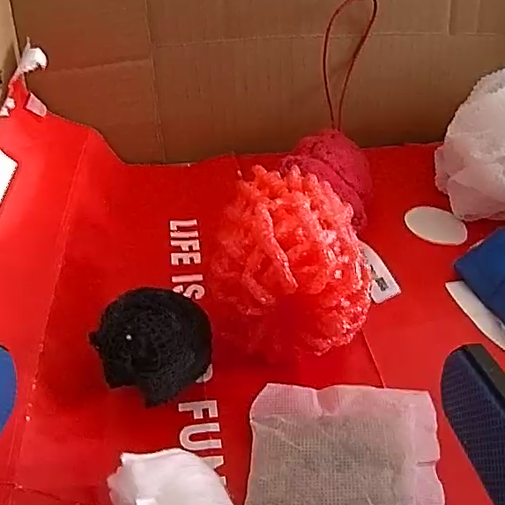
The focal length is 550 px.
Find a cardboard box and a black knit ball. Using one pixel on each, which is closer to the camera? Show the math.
Cardboard box: pixel (319, 22), depth ≈ 26.6 cm
Black knit ball: pixel (153, 344), depth ≈ 15.1 cm
Compare the depths: 15.1 < 26.6
Closer to the camera: black knit ball
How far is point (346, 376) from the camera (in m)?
0.171
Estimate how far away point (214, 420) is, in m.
0.162
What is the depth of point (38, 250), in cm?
20.2
